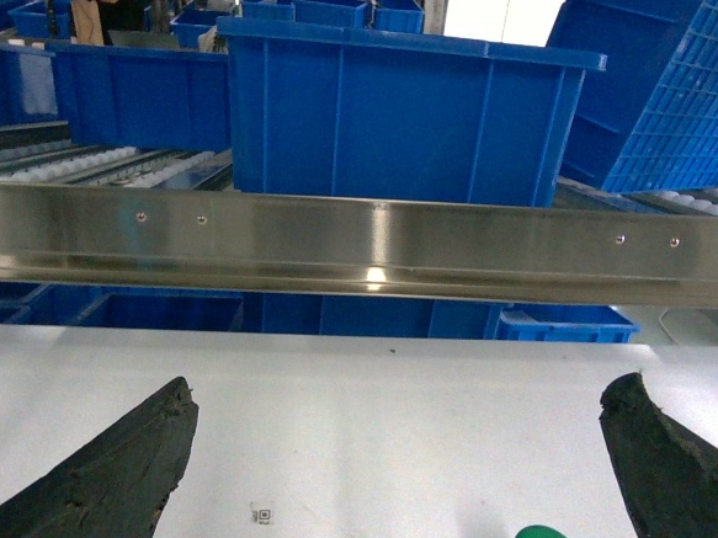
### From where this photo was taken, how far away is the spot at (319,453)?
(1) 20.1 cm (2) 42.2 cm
(2)

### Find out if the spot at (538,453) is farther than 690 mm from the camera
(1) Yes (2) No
(2)

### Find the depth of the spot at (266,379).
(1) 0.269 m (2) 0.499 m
(2)

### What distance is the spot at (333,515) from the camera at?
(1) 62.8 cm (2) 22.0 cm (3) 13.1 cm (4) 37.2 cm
(4)

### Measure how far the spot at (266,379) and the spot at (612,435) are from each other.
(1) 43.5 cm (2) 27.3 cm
(1)

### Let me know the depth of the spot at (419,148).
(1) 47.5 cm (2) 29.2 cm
(1)

